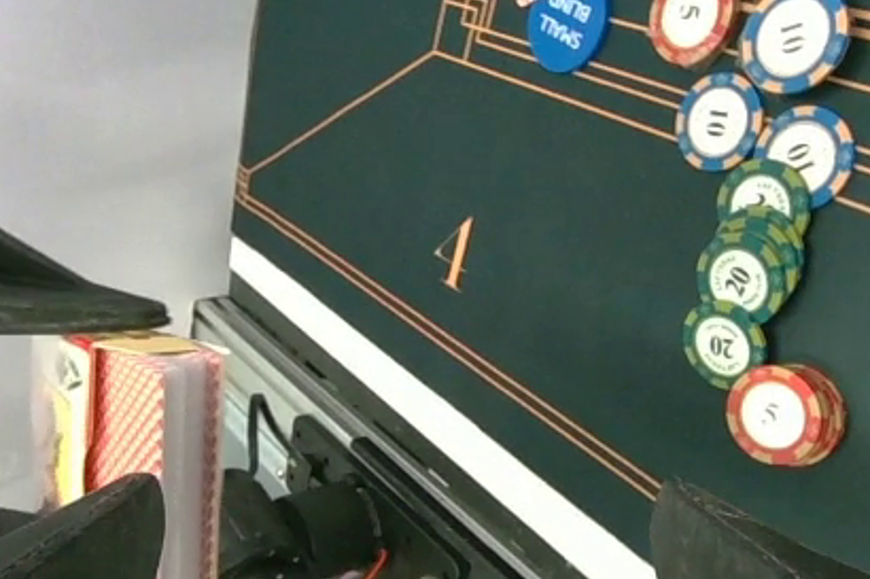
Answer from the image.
[request] How far sideways must you move the gripper to be aligned with the reddish chip at column 694, row 7, in cm?
[reply] Right by 11.5 centimetres
[request] How far is the reddish chip at column 694, row 7 in front of your fingers, counting only the gripper's forward direction, in cm?
[reply] 26.1 centimetres
